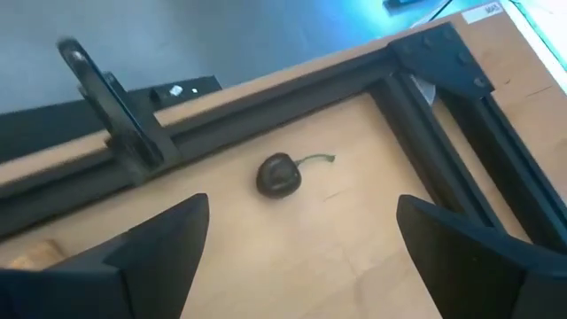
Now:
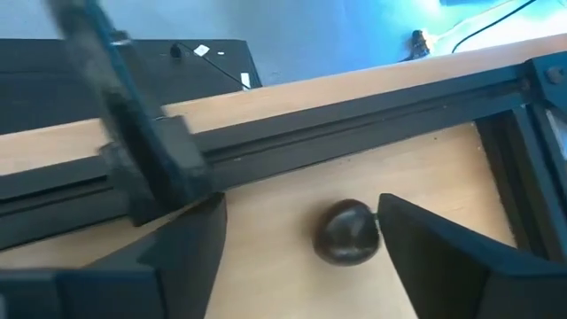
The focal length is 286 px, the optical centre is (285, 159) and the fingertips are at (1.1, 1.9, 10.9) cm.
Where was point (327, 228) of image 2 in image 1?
[262, 173]
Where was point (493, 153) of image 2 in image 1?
[385, 111]
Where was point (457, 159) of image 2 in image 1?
[361, 118]
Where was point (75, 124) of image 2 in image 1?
[85, 139]
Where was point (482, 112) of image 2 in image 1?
[361, 84]
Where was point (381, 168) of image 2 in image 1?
[305, 134]
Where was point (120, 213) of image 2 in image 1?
[127, 182]
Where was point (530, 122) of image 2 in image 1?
[399, 84]
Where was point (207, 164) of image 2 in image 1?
[176, 144]
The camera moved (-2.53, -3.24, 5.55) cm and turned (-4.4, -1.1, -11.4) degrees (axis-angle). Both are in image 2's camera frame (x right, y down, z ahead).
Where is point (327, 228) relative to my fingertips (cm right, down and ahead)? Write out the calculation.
Same point in image 1: (262, 173)
Lens distortion: small
Without the rotation = (262, 173) rotated by (4.4, 1.1, 11.4) degrees = (267, 147)
Shift in y = 147 − 228 = -81 px
Pixels from centre = 147 − 159 = -12 px
Depth = (focal length × move down − pixels from centre × move ahead) ÷ shift = (286 × (-3.24) − (-12) × 5.55) ÷ (-81) = (-926.64 − (-66.6)) ÷ (-81) = -860.04 ÷ (-81) = 10.6 cm
Right of the camera = (x − centre x) × depth ÷ focal length = (327 − 285) × 10.6 ÷ 286 = 1.6 cm
Down from the camera = (y − centre y) × depth ÷ focal length = (228 − 159) × 10.6 ÷ 286 = 2.6 cm
From the fingertips = (right, down, depth) − fingertips = (1.6, 2.6, 10.6) − (1.1, 1.9, 10.9) = (0.5, 0.7, -0.3) cm
Would the fingertips close on that exact spot? yes
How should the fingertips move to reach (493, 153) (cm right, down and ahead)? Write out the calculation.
Same point in image 1: (385, 111)
Lens distortion: small
Without the rotation = (385, 111) rotated by (4.4, 1.1, 11.4) degrees = (402, 110)
Shift in x = 402 − 493 = -91 px
Pixels from centre = 402 − 285 = 117 px
Depth = (focal length × move right − pixels from centre × move ahead) ÷ shift = (286 × (-2.53) − 117 × 5.55) ÷ (-91) = (-723.58 − 649.35) ÷ (-91) = -1372.93 ÷ (-91) = 15.1 cm
Right of the camera = (x − centre x) × depth ÷ focal length = (493 − 285) × 15.1 ÷ 286 = 11.0 cm
Down from the camera = (y − centre y) × depth ÷ focal length = (153 − 159) × 15.1 ÷ 286 = -0.3 cm
From the fingertips = (right, down, depth) − fingertips = (11.0, -0.3, 15.1) − (1.1, 1.9, 10.9) = (9.9, -2.2, 4.2) cm
Would the fingertips close on that exact spot? no
